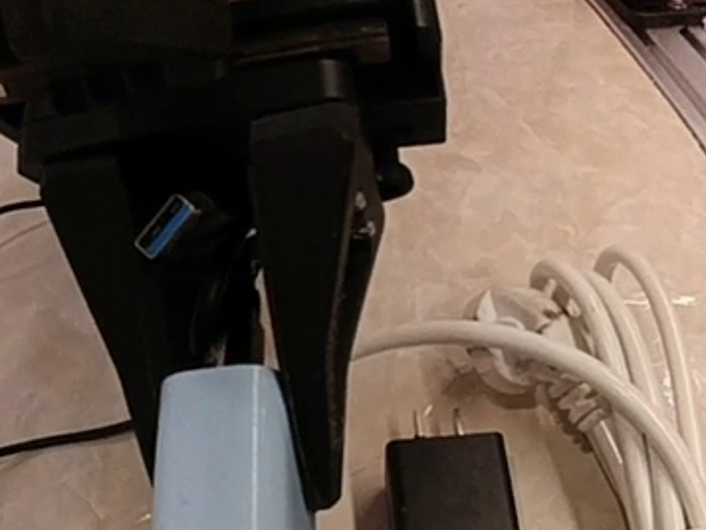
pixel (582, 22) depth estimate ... 402 mm
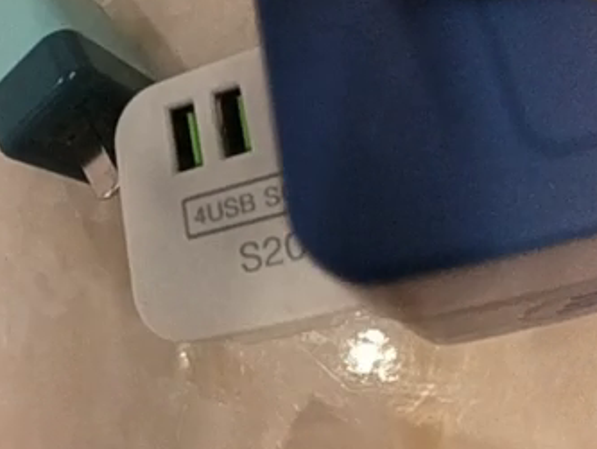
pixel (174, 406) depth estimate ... 140 mm
